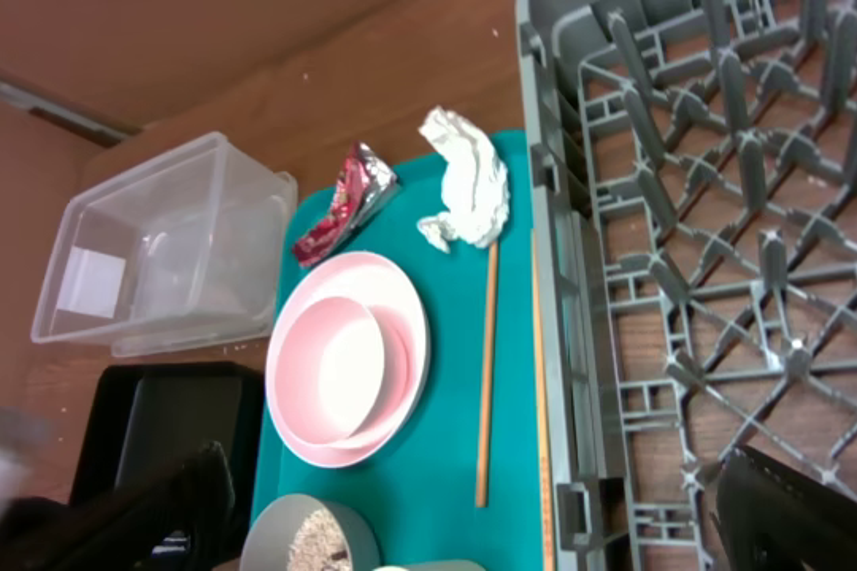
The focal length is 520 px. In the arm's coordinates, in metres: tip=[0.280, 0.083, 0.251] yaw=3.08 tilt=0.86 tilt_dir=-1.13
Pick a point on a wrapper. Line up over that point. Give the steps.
Wrapper: at (346, 200)
Where the gripper would land: (679, 452)
Gap right in the picture ~ -0.281 m
Gap up in the picture ~ 0.228 m
Picture right, in the arm's axes = (cos(yaw), sin(yaw)) = (cos(3.08), sin(3.08)) = (-0.998, 0.062)
Picture up, in the arm's axes = (-sin(yaw), cos(yaw)) = (-0.062, -0.998)
Move = gap right * picture right + gap up * picture up = -0.281 * (-0.998, 0.062) + 0.228 * (-0.062, -0.998) = (0.266, -0.245) m
Goal = tip + move = (0.280, 0.083) + (0.266, -0.245) = (0.546, -0.162) m
Distance to move = sqrt(0.266**2 + (-0.245)**2) = 0.362 m
Lined up to begin with (within 0.02 m)? 0.362 >= 0.02, so no
